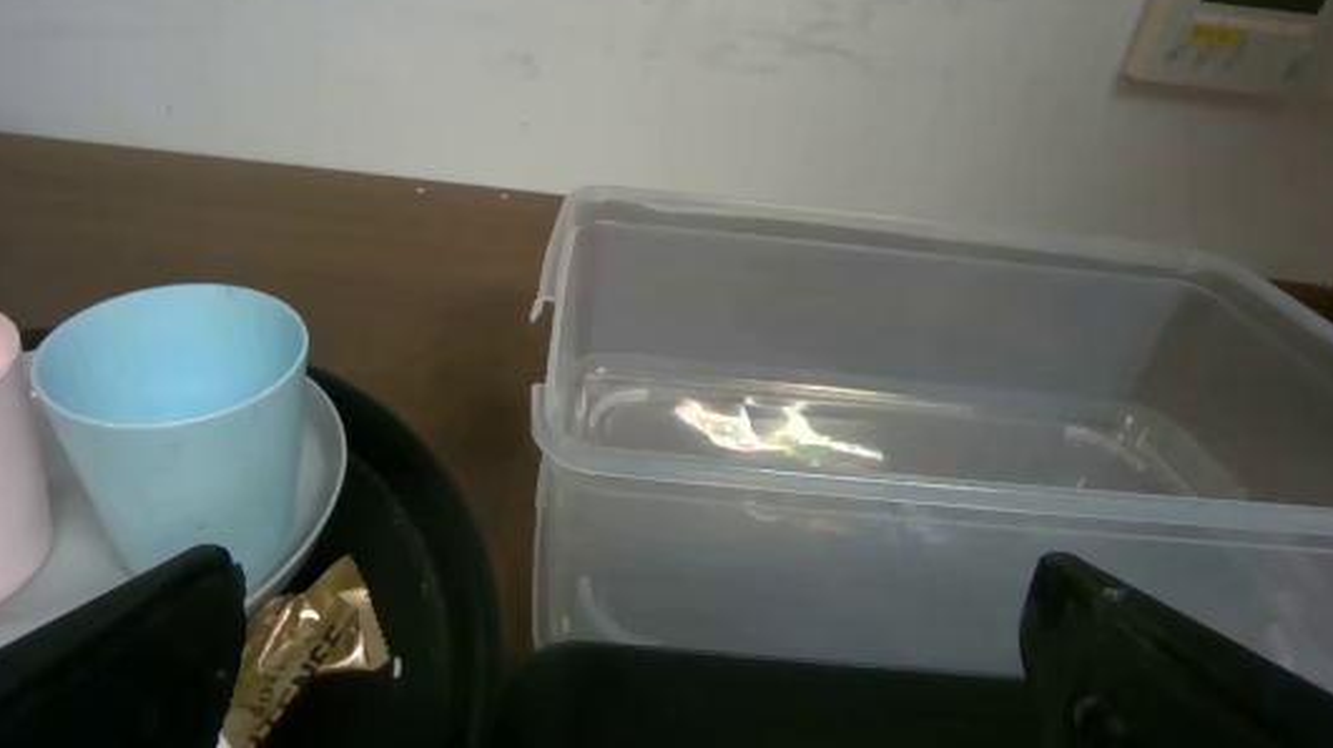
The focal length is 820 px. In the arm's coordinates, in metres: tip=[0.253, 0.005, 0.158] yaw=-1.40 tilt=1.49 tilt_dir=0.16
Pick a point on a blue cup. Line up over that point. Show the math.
Blue cup: pixel (169, 370)
Going straight down, the gripper lands: below the picture
Gap right in the picture ≈ -0.154 m
Gap up in the picture ≈ 0.173 m
Picture right, in the arm's axes = (cos(yaw), sin(yaw)) = (cos(-1.40), sin(-1.40)) = (0.170, -0.985)
Picture up, in the arm's axes = (-sin(yaw), cos(yaw)) = (0.985, 0.170)
Move = gap right × picture right + gap up × picture up = -0.154 × (0.170, -0.985) + 0.173 × (0.985, 0.170) = (0.144, 0.181) m
Goal = tip + move = (0.253, 0.005) + (0.144, 0.181) = (0.397, 0.186) m
Distance to move = √(0.144² + 0.181²) = 0.231 m
Lined up before the move (within 0.02 m)? 0.231 ≥ 0.02, so no
